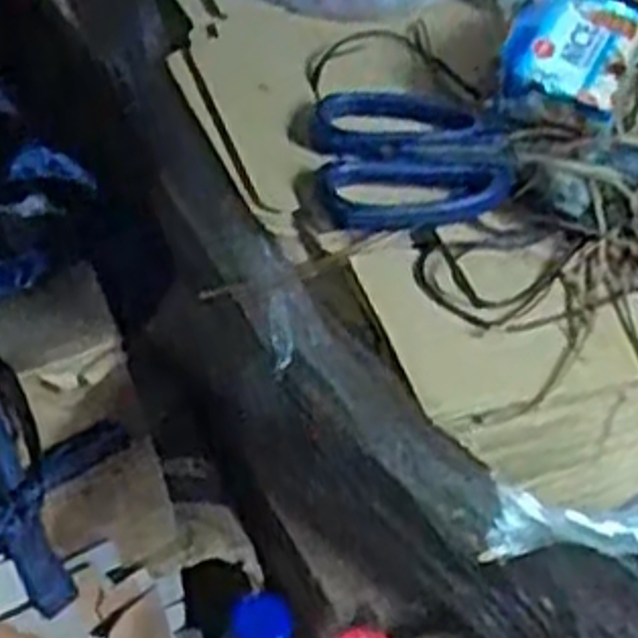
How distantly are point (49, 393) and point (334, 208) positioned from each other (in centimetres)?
16.1

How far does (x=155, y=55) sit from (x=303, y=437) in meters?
0.207

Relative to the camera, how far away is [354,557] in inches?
25.37

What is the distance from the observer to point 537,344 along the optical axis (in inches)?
17.31

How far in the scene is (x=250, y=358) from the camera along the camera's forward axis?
63.0 centimetres

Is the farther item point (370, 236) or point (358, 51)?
point (358, 51)

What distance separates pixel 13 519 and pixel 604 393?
0.883 ft

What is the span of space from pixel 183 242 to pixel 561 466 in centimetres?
23.0

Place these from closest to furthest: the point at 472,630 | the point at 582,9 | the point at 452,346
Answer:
1. the point at 452,346
2. the point at 582,9
3. the point at 472,630

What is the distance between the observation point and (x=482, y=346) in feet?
1.437

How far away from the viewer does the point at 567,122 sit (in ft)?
1.641

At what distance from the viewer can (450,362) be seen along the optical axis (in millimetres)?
434

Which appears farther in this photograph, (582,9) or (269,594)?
(269,594)

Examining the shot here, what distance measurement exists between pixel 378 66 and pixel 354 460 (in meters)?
0.202

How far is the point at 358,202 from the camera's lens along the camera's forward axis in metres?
0.486

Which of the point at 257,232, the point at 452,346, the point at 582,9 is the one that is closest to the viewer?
the point at 452,346

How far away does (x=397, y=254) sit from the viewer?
1.533 ft

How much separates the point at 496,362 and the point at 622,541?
0.243 ft

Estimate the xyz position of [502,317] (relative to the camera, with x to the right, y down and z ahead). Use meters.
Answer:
(0.065, -0.001, 0.448)

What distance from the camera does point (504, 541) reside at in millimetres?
435

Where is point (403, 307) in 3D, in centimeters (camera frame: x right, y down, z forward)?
(3.0, -0.4, 44.9)

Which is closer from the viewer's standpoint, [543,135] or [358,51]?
[543,135]

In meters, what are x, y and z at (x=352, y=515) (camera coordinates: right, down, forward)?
(0.017, 0.100, 0.641)
